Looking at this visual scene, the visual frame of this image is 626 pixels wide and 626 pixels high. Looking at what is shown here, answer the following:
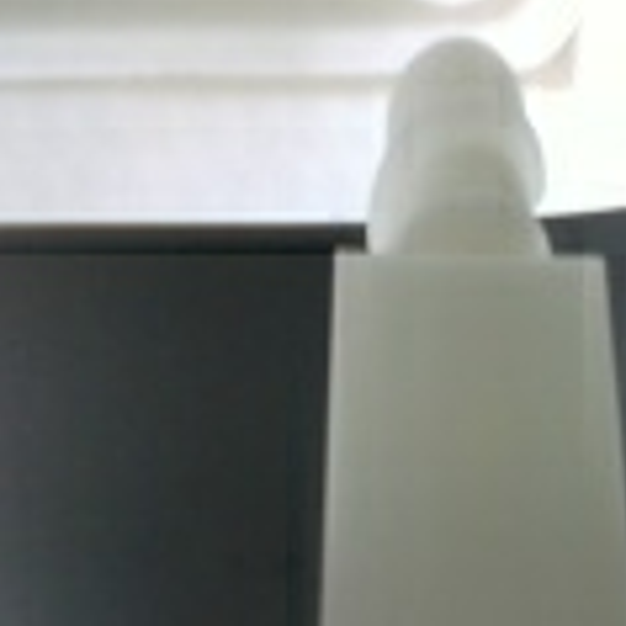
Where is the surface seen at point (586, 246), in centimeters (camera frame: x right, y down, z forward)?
(7.5, -1.1, 22.5)

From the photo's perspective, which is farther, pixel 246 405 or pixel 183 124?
pixel 246 405

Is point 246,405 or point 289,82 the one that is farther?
point 246,405

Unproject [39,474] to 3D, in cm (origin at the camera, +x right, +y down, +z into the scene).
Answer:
(-8.6, 2.9, 28.0)

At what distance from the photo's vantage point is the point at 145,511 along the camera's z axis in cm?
28.8

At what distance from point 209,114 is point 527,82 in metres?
0.064

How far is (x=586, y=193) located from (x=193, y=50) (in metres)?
0.083

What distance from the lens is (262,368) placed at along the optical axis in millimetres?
253

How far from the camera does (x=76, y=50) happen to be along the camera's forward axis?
0.167m

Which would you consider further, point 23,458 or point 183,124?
point 23,458

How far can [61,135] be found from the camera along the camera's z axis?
176mm

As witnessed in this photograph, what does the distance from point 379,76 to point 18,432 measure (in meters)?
0.154

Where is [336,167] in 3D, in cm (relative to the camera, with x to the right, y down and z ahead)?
(0.5, -1.7, 17.6)

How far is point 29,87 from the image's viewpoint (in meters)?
0.172

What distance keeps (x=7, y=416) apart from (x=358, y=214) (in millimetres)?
136

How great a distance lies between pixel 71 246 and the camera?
0.234 metres

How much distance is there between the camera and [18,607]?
1.037ft

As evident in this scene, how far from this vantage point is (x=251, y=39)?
165 millimetres

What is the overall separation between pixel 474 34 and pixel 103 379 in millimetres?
141

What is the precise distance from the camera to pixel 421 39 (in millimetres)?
161

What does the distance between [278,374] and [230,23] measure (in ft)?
0.324
